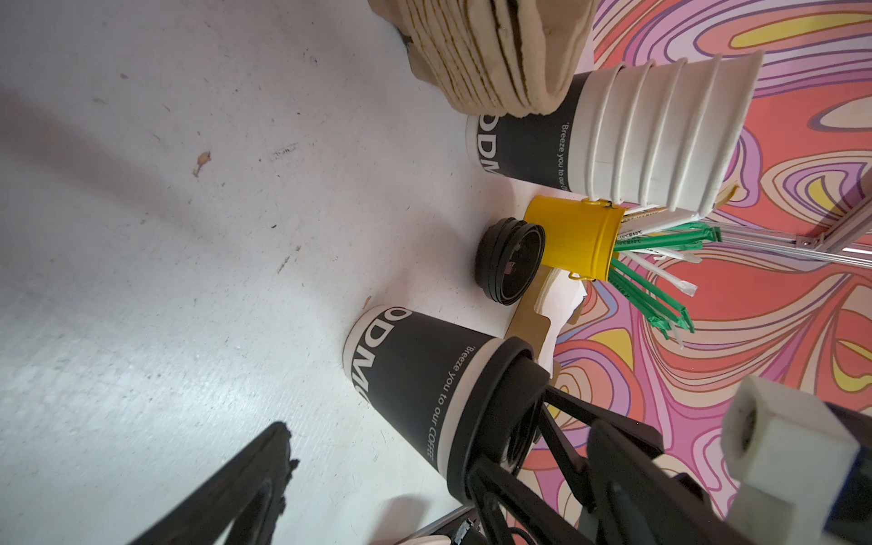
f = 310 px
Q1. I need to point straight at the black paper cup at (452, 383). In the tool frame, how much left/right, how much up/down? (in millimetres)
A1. 8 millimetres right, 34 millimetres down

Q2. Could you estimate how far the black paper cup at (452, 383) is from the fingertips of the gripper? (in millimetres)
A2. 65 millimetres

